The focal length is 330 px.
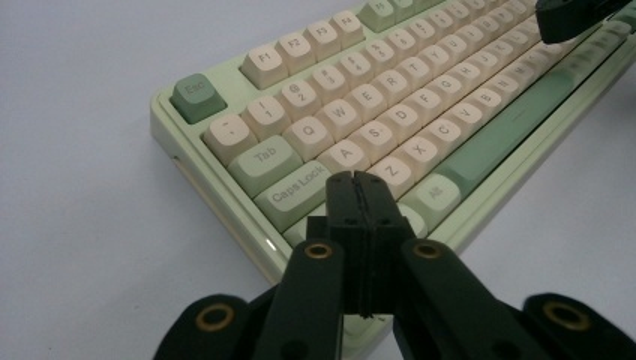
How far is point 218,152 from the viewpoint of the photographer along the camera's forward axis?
13.6 cm

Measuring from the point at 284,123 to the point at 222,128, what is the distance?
0.089 feet

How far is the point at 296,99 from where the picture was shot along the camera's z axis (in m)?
0.15

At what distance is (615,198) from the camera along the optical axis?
17.6 centimetres

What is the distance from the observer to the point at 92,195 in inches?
6.02

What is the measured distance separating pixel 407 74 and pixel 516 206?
0.09 m

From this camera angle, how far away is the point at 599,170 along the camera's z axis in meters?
0.19

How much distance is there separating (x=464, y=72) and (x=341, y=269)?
0.515 ft

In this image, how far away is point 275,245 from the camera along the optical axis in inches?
4.79

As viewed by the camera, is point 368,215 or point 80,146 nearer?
point 368,215

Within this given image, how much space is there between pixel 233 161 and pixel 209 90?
0.04 metres

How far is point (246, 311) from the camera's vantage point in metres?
0.06

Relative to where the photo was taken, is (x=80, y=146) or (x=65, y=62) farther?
(x=65, y=62)

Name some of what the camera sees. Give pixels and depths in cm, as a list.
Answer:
- keyboard (390,113): 15.7 cm

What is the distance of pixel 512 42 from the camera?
20.1 centimetres

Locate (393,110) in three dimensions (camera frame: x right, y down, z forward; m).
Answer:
(0.037, -0.034, 0.158)

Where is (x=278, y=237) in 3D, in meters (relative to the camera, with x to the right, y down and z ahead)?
(-0.015, 0.022, 0.123)

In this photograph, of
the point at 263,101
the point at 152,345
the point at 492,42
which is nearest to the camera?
the point at 152,345
